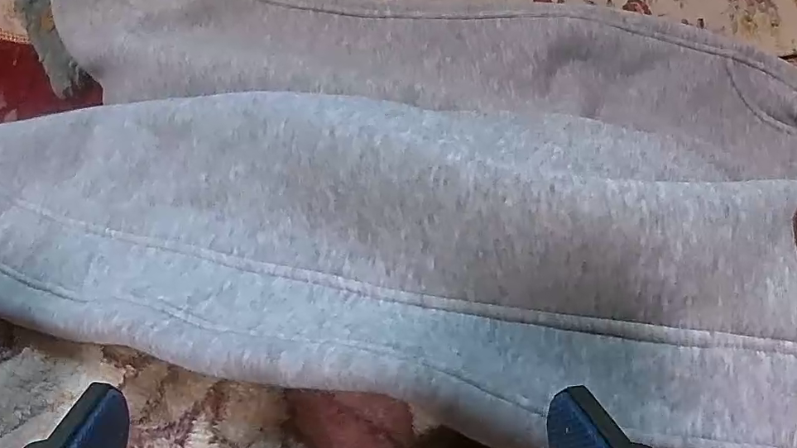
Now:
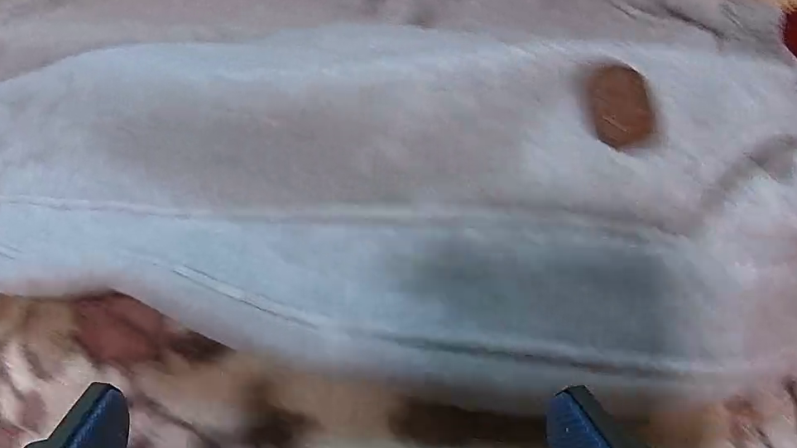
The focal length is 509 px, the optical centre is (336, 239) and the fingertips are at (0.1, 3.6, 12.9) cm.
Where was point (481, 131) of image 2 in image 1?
[734, 264]
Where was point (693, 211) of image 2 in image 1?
out of view
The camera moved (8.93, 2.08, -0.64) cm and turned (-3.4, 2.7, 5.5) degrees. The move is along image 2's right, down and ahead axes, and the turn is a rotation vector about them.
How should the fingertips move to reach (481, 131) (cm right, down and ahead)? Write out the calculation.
In image 1: (734, 264)
Lens distortion: too large to triangulate
Depth by eye ≈ 15.4 cm
Right of the camera ≈ 4.6 cm
Down from the camera ≈ -3.4 cm
Offset = (right, down, depth) - fingertips = (4.6, -3.4, 15.4) - (0.1, 3.6, 12.9) = (4.5, -7.0, 2.5) cm
Between the fingers? no
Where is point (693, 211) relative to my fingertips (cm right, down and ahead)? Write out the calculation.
In image 1: out of view, so can't triangulate
Depth by eye ≈ 13.1 cm
Right of the camera ≈ 11.2 cm
Down from the camera ≈ -0.9 cm
Offset = (right, down, depth) - fingertips = (11.2, -0.9, 13.1) - (0.1, 3.6, 12.9) = (11.1, -4.5, 0.2) cm
Between the fingers? no
